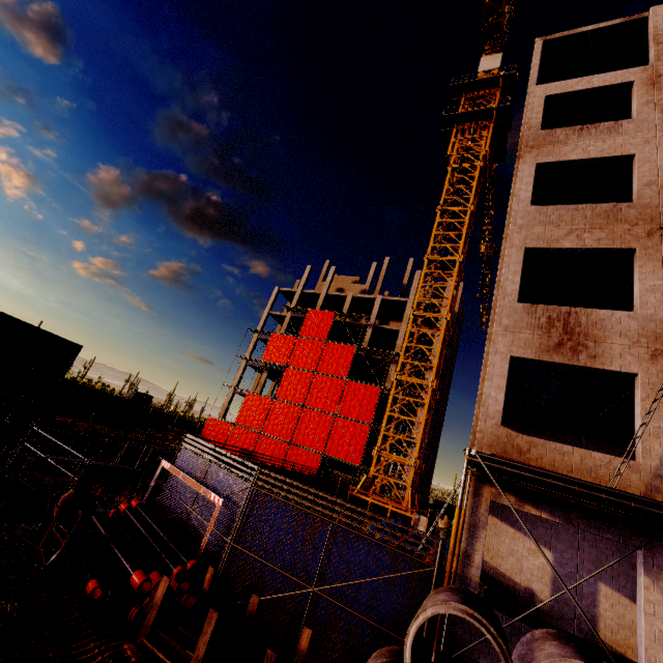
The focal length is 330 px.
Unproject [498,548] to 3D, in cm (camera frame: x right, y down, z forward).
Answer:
(709, 920, 1405)

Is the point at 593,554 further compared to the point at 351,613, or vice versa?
the point at 593,554

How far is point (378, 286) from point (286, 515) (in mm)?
47416

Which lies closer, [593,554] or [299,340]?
[593,554]

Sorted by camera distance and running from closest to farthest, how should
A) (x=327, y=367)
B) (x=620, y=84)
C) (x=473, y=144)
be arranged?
(x=620, y=84)
(x=473, y=144)
(x=327, y=367)

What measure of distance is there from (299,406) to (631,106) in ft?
108

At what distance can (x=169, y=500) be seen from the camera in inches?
360

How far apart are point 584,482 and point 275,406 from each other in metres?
34.4

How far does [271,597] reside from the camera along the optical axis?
6.15 metres

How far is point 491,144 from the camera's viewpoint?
31.0 metres

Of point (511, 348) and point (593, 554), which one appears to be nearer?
point (511, 348)

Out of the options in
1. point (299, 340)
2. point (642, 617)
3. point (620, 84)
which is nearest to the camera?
point (642, 617)

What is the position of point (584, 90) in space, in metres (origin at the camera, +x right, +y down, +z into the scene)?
(10.21, -9.71, 13.37)

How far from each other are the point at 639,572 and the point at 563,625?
27.2ft

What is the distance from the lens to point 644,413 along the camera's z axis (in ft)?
26.3

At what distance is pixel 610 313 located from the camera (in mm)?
9281

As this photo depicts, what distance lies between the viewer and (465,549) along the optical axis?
8.09 meters

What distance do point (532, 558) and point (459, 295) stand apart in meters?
37.2

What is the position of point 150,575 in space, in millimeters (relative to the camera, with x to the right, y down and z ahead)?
(-3461, 4671, 6348)

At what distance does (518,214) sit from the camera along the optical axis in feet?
38.7

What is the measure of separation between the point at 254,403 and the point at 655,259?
3606 centimetres

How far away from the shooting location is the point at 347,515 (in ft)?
61.5

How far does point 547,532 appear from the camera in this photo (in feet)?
45.0
